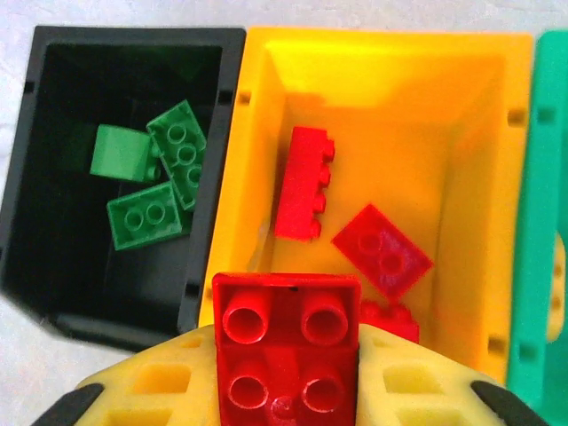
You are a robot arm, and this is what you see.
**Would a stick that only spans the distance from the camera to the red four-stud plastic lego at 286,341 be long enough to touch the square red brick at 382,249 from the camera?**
no

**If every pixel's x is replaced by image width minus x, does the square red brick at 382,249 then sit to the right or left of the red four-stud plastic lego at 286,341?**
left

